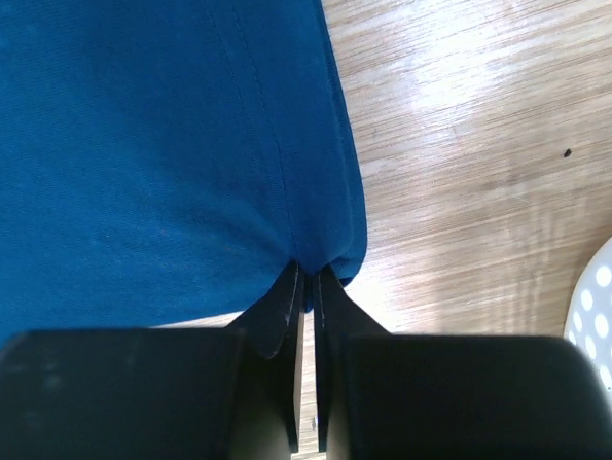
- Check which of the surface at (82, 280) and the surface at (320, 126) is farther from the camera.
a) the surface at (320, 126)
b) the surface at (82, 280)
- b
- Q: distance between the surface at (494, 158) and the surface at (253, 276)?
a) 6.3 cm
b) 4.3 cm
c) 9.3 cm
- c
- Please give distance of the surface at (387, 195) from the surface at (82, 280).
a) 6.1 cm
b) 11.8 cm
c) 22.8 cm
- b
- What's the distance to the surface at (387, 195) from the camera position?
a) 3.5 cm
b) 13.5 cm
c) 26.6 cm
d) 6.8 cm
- b
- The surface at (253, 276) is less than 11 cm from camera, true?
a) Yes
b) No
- b
